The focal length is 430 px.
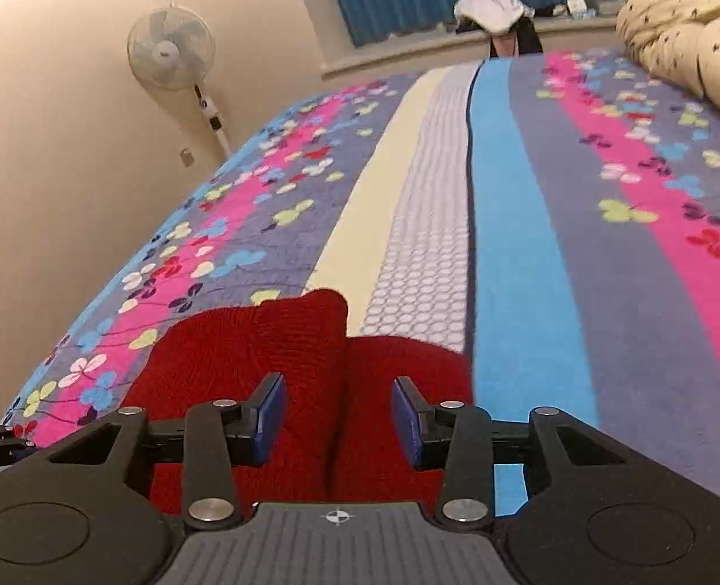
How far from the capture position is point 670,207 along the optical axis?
447 mm

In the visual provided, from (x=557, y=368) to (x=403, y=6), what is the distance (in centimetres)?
259.9

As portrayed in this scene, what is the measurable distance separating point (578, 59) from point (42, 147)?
78.19 inches

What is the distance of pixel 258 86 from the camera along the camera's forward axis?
2040 mm

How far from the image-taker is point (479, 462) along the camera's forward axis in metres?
0.07

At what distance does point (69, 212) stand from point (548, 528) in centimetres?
185.2

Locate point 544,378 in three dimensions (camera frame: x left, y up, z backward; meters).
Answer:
(-0.148, -0.069, -0.319)

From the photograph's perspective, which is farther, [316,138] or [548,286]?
[316,138]

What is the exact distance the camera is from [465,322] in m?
0.40

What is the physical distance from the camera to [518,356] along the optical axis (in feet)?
1.13

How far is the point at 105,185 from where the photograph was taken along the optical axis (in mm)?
1604

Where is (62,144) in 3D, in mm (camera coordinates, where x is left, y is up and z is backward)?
(1209, 601, -1378)

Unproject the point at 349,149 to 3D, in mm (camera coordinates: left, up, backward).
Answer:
(23, 318, -924)

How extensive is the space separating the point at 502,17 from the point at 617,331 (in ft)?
6.10

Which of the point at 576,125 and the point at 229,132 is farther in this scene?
the point at 229,132

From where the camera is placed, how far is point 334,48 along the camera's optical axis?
83.14 inches

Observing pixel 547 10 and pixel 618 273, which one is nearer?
pixel 618 273

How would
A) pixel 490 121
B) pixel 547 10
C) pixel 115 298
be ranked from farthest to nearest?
pixel 547 10
pixel 490 121
pixel 115 298

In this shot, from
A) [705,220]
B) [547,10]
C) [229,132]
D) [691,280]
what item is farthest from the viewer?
[229,132]

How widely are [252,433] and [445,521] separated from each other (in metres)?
0.05

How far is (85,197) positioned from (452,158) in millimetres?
1532

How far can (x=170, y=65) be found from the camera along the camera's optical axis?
169.2 centimetres

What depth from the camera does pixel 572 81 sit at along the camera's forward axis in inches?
38.40
